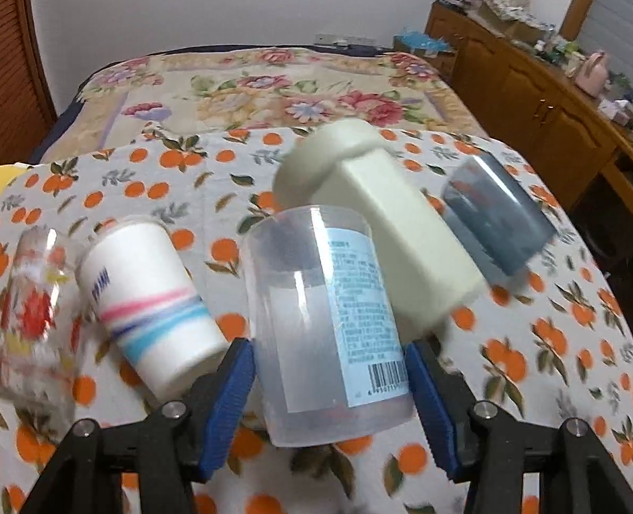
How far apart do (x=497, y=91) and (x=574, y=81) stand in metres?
0.432

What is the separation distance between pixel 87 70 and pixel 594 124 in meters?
2.671

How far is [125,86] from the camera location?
0.810m

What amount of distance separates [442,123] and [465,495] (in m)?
0.999

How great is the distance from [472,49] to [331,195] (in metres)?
1.853

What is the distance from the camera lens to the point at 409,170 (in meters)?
0.317

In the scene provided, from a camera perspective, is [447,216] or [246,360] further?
[447,216]

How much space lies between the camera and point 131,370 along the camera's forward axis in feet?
0.562

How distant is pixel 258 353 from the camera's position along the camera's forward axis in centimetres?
10.6

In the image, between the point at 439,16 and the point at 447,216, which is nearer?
the point at 447,216

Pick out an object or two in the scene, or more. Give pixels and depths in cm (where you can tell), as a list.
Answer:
- orange-print cloth (521,387): 19.7 cm
- smoky blue cup (495,217): 23.6 cm
- clear plastic cup (330,323)
- cream faceted cup (389,227): 17.6 cm
- white paper cup (150,302): 14.3 cm

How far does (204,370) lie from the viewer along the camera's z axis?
0.152m

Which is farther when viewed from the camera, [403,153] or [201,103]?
[201,103]

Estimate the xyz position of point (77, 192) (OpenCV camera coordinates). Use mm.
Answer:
(-226, -61, 243)

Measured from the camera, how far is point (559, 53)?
1.120 m

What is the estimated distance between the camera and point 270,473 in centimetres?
15.2

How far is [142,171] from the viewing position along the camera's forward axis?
266mm

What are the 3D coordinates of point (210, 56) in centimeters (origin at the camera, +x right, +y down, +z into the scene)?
(-40.2, -74.4, 100.1)
